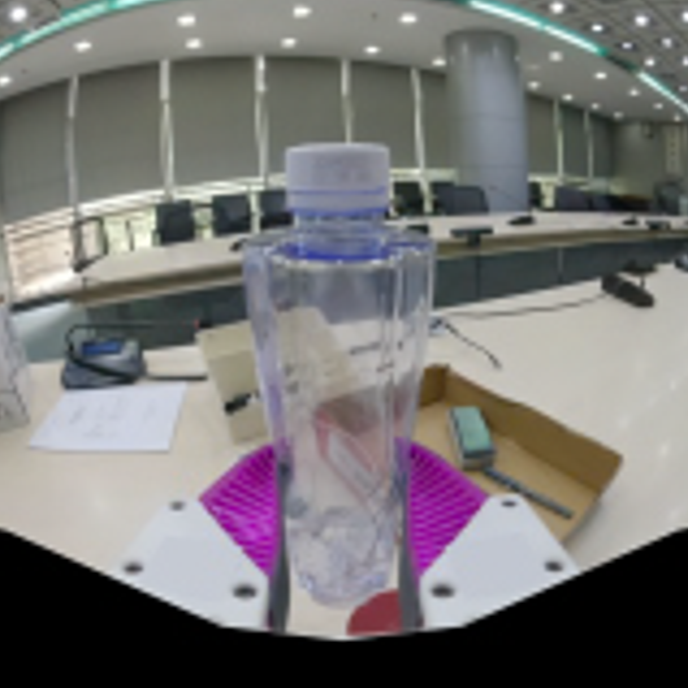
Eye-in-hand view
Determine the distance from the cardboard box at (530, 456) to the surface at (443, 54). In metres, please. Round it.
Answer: 6.0 meters
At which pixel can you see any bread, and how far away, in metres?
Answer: I can't see the bread here.
